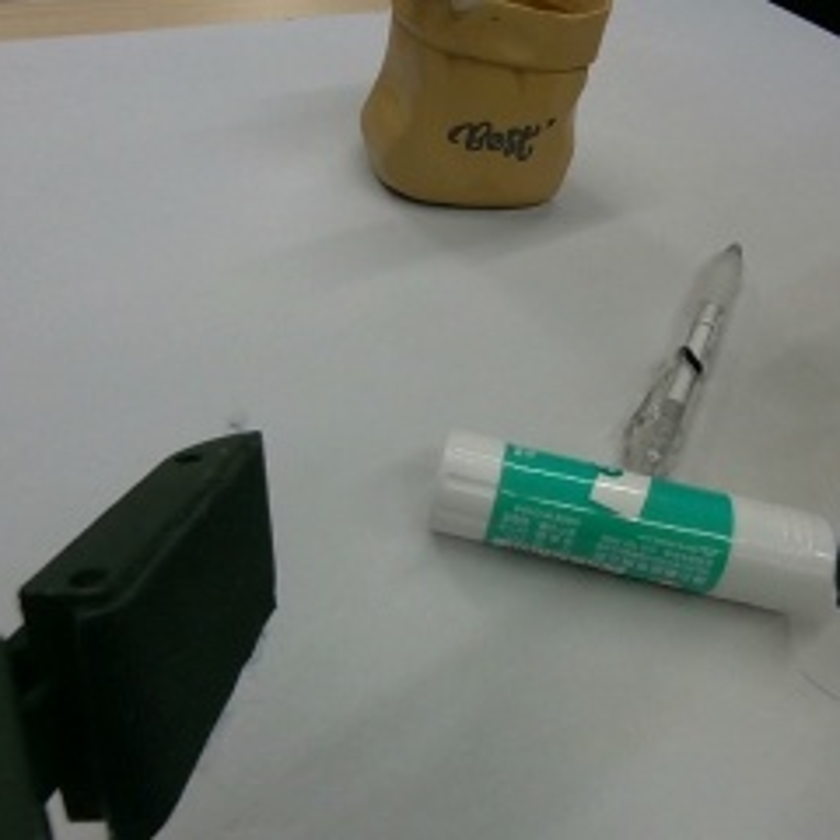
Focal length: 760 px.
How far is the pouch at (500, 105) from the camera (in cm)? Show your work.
Actual span ≈ 7.8 cm
Endpoints: (365, 105), (575, 105)
Span in pixels = 575 - 365 = 210 px
Depth = focal length · actual span / span in pixels = 760 · 7.8 / 210 = 28.2 cm
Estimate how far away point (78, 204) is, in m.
0.26
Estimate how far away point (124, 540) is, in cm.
7.2
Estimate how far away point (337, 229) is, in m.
0.28
